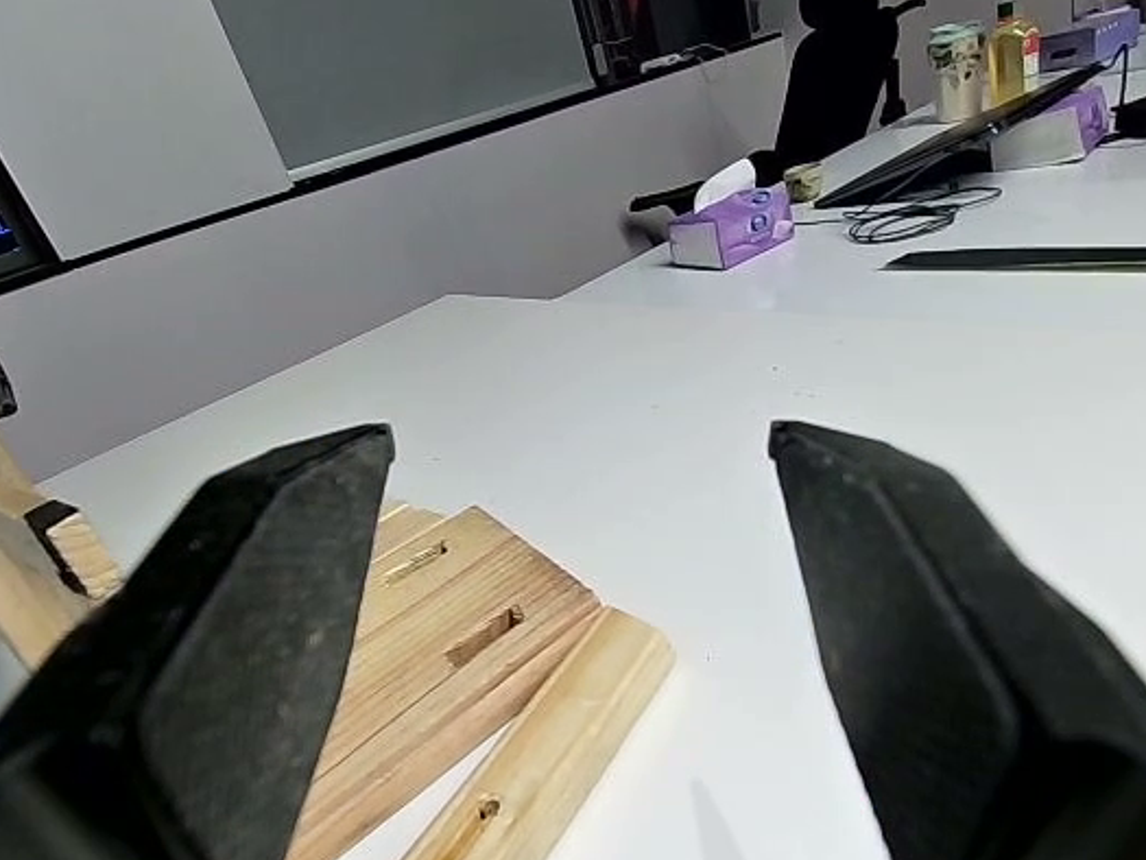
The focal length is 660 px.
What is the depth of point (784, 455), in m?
0.096
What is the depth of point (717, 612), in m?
0.302
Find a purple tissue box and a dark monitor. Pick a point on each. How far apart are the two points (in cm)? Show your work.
Purple tissue box: at (738, 228), depth: about 74.0 cm
Dark monitor: at (957, 151), depth: about 72.7 cm
Difference across the image: about 24.9 cm
Depth difference = 74.0 - 72.7 = 1.3 cm
Total distance = sqrt(difference across the image^2 + depth difference^2) = sqrt(24.9^2 + 1.3^2) = 24.9 cm
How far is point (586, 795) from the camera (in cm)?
23.4
